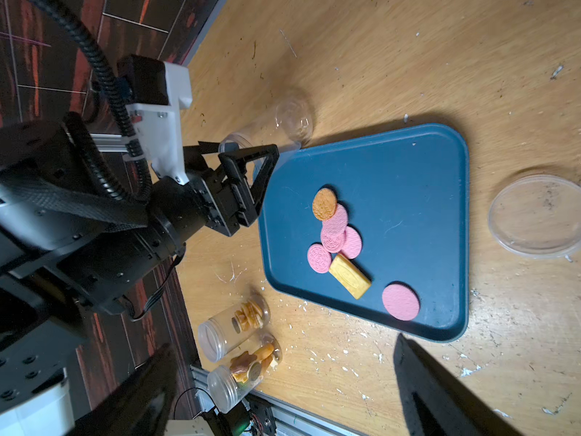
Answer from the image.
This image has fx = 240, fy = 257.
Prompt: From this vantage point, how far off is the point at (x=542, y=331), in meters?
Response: about 0.225 m

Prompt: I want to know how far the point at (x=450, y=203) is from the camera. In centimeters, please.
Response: about 25.1 cm

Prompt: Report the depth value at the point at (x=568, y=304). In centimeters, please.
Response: about 21.2 cm

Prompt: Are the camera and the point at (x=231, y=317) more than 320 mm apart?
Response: yes

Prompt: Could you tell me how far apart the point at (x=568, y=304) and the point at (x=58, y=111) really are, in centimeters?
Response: about 93.8 cm

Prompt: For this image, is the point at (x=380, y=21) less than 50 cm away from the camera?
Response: yes

